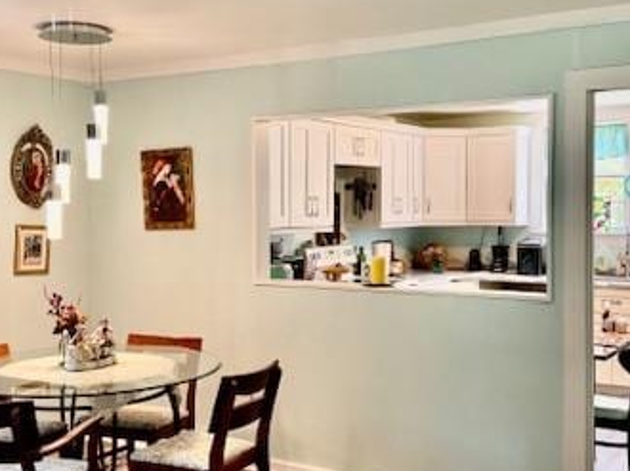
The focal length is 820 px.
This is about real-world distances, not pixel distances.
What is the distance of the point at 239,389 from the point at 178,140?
2079 millimetres

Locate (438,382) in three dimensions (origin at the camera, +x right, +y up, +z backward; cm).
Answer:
(61, -73, -406)

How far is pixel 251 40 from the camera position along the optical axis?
4206mm

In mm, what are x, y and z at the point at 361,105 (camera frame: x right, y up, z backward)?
(240, 670, -4199)

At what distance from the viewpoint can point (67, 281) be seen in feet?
16.9

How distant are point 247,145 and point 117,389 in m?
1.82

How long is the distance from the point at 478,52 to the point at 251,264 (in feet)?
5.63

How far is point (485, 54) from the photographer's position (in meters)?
3.85

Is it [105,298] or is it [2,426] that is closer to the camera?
[2,426]

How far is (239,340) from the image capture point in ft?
15.4

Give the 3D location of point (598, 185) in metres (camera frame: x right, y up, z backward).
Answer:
(2.44, 0.43, -7.08)

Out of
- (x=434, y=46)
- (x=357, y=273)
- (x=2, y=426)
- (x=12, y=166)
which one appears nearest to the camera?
(x=2, y=426)

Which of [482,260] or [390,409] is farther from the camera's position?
[482,260]

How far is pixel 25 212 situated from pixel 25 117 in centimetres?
57

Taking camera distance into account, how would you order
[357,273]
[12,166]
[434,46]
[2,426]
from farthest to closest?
1. [357,273]
2. [12,166]
3. [434,46]
4. [2,426]

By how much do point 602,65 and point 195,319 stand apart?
2.66m

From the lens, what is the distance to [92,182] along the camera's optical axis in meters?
5.29

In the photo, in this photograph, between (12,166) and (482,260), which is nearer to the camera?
(12,166)

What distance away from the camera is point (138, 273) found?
508 centimetres

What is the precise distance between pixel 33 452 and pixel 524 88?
2593 mm

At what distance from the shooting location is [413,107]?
13.5ft

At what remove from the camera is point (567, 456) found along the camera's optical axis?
3.71 metres

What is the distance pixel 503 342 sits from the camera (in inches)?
152
